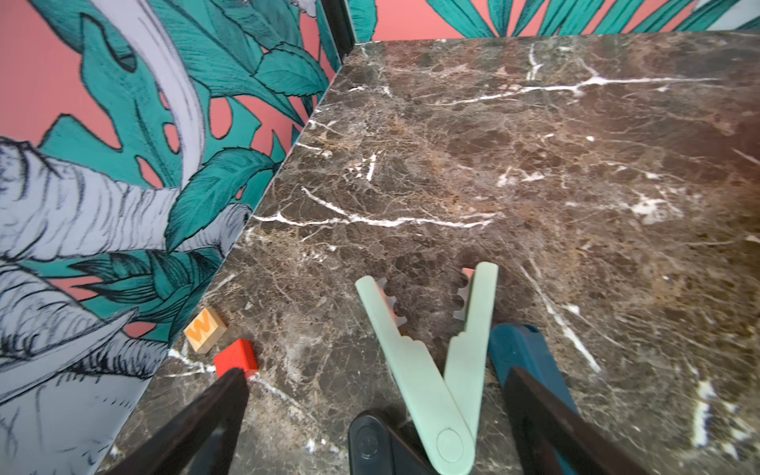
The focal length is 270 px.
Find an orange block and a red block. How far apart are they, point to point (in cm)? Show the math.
Orange block: at (205, 330), depth ≈ 26.5 cm
Red block: at (236, 358), depth ≈ 24.3 cm
Offset in the image plane ≈ 4.5 cm
Depth offset = 26.5 − 24.3 = 2.2 cm
Distance = √(offset in the image plane² + depth offset²) = √(4.5² + 2.2²) = 5.0 cm
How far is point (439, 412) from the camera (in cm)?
17.8
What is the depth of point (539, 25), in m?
0.384
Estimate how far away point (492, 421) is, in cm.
19.0
